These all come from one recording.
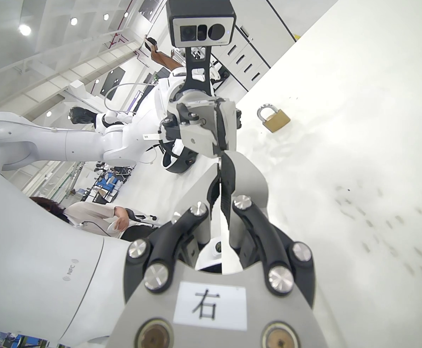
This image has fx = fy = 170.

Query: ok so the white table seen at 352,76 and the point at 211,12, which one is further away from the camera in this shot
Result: white table seen at 352,76
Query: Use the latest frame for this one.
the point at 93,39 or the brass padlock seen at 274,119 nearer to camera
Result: brass padlock seen at 274,119
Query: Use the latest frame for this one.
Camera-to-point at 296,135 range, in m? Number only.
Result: 0.283
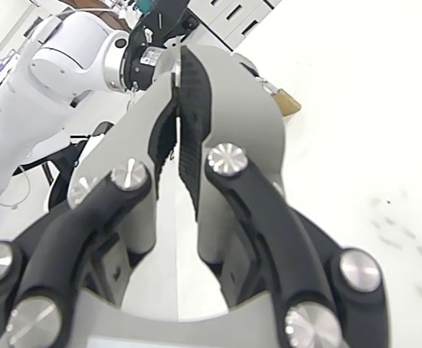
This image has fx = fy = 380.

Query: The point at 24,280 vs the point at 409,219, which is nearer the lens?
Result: point at 24,280
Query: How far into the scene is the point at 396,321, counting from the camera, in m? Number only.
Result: 0.243
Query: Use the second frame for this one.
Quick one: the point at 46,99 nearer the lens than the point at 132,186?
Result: No
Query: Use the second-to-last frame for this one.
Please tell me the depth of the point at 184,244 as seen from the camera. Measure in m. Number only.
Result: 0.076
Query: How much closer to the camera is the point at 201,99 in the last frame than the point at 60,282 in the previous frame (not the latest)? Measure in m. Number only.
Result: 0.173
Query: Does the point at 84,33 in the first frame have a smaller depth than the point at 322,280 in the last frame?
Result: No
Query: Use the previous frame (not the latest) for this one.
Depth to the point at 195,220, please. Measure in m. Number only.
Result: 0.083
